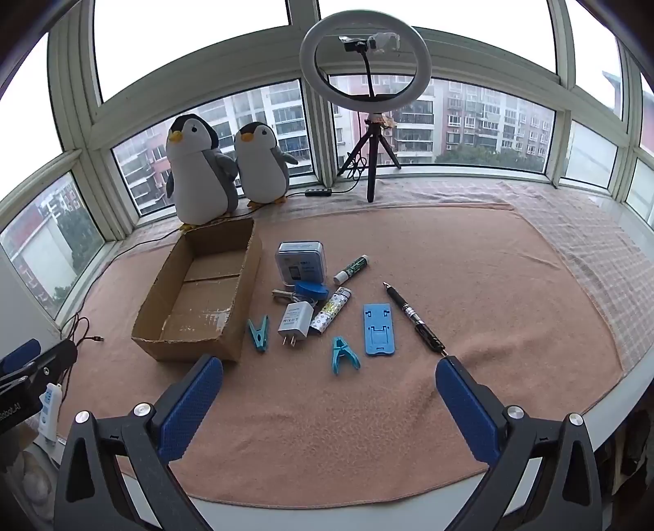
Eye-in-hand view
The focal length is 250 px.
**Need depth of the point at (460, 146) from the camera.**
64.5 cm

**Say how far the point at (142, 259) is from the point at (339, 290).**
53.5 cm

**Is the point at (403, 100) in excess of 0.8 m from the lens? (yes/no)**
no

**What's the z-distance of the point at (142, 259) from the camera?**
53.4 cm

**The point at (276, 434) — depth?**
24.2 cm

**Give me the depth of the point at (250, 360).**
31.4 cm

